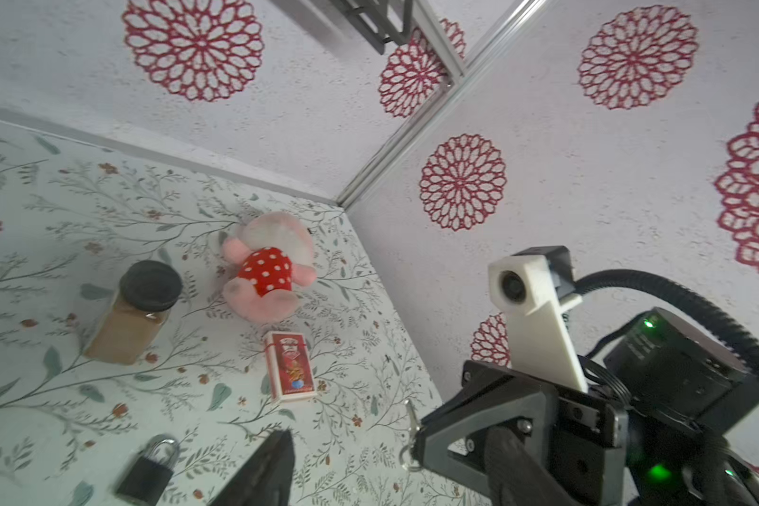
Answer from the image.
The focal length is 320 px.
Of the red card pack and the matte black padlock, how many sit further right in the photo than the matte black padlock: one or none?
one
If the image were displayed upside down on a monitor, which of the matte black padlock or the red card pack would a viewer see further down the screen?
the red card pack
If this image were projected onto a thin screen and watched from behind the screen, would the red card pack appear to the right or left of the spice jar?
left
If the gripper moved left, as seen from its wrist camera, would that carry it toward the matte black padlock?
yes
If the true camera distance of the red card pack were mistakenly recorded as the distance of the spice jar, would the recorded value for the spice jar be too high or too low?
too high
If something moved straight from the lens to each object at the same pace, which trip, to the red card pack or the matte black padlock, would be slower?
the red card pack
